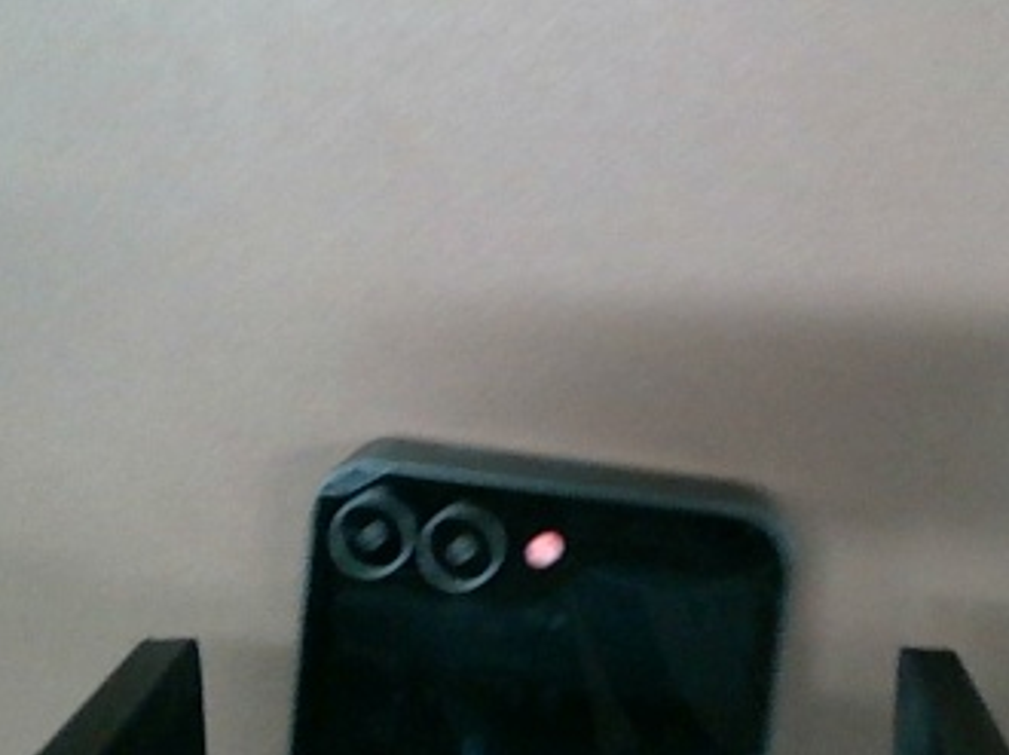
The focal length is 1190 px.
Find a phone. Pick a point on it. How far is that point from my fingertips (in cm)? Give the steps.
Where the fingertips would meet: pixel (559, 676), depth ≈ 16.4 cm
Phone: pixel (539, 667), depth ≈ 17.3 cm
Ahead = object depth - fingertip depth = 17.3 - 16.4 = 0.9 cm
Right of the fingertips ≈ -0.4 cm
Down from the fingertips ≈ 0.2 cm
Total distance = sqrt(ahead^2 + right^2 + down^2) = sqrt(0.9^2 + (-0.4)^2 + 0.2^2) = 1.0 cm
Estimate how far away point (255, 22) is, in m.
0.182
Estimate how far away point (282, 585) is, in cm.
18.9
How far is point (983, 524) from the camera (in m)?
0.181
